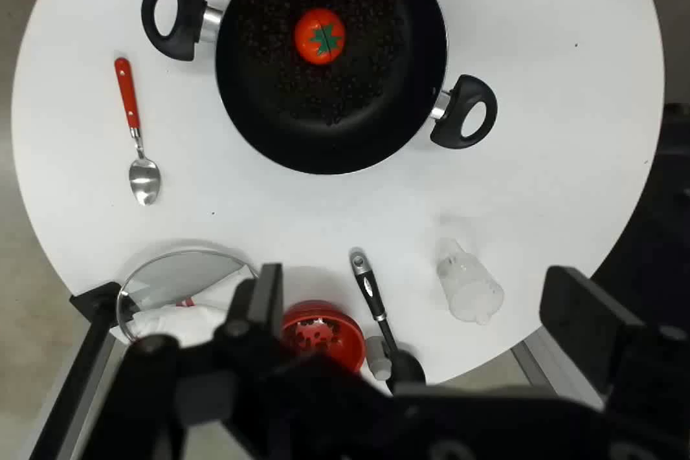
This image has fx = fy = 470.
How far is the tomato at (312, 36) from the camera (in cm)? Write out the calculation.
Actual span ≈ 5.7 cm
Edge pixels: (294, 36), (345, 36)
Span in pixels = 345 - 294 = 51 px
Distance = focal length × actual span / span in pixels = 470 × 5.7 / 51 = 52.5 cm
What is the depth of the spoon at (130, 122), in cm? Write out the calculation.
Actual span ≈ 19.3 cm
Edge pixels: (115, 60), (151, 203)
Span in pixels = √((151 - 115)² + (203 - 60)²) = 147 px
Distance = focal length × actual span / span in pixels = 470 × 19.3 / 147 = 61.7 cm
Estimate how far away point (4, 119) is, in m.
1.316
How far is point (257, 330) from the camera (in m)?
0.115
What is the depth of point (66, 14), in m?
0.547
